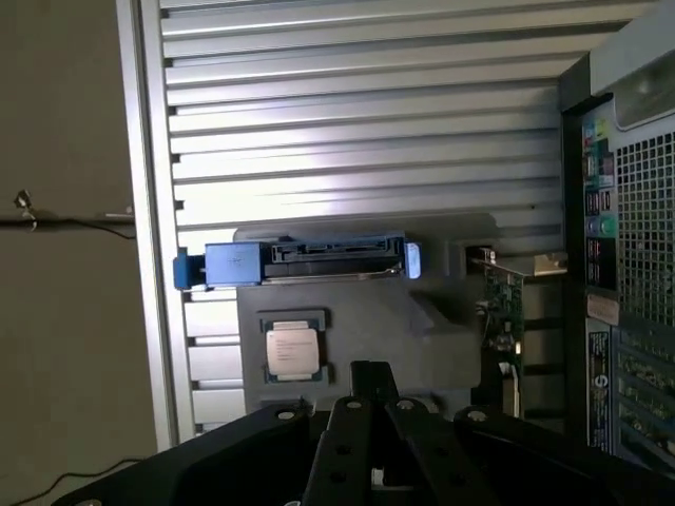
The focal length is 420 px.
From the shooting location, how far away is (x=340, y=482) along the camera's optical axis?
0.08 m

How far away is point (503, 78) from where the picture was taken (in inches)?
12.89

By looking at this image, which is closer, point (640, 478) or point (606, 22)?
point (640, 478)

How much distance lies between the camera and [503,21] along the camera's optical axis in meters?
0.32

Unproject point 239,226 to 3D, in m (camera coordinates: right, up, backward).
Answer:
(-0.081, 0.027, -0.348)

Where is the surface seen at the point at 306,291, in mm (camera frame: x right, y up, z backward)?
(-25, -28, -341)

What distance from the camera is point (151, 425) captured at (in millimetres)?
1208

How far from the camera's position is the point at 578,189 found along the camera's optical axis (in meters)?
0.31

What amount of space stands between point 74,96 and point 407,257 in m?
1.34

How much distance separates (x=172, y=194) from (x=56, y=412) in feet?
4.07

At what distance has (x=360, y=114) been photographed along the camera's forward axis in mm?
336

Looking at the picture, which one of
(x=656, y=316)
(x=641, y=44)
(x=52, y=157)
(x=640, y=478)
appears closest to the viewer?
(x=640, y=478)

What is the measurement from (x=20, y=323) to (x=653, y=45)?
152.3cm

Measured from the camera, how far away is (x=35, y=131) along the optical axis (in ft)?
3.91

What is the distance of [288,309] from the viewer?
1.118 ft

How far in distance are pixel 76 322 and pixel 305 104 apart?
1178 mm

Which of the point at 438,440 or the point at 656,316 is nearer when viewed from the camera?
the point at 438,440

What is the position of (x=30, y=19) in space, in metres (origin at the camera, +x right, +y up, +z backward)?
(-0.876, 0.681, -1.174)

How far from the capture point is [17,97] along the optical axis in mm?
1190

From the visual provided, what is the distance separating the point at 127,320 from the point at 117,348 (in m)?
0.09

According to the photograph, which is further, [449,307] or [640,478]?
[449,307]

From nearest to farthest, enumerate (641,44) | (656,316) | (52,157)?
(641,44), (656,316), (52,157)

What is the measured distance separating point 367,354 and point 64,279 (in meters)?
1.18
